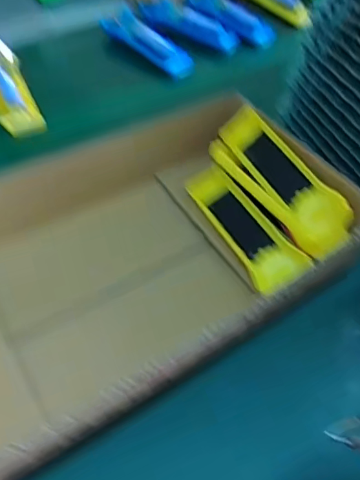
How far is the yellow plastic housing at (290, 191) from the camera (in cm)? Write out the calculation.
Opposite edges: (224, 124), (344, 243)
Actual span ≈ 16.4 cm
Apparent span = √((344 - 224)² + (243 - 124)²) = 169 px
Focal length ≈ 450 px
Depth = focal length · actual span / apparent span = 450 · 16.4 / 169 = 43.7 cm
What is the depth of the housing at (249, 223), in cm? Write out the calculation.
Opposite edges: (207, 167), (289, 283)
Actual span ≈ 14.0 cm
Apparent span = √((289 - 207)² + (283 - 167)²) = 142 px
Depth = focal length · actual span / apparent span = 450 · 14.0 / 142 = 44.4 cm
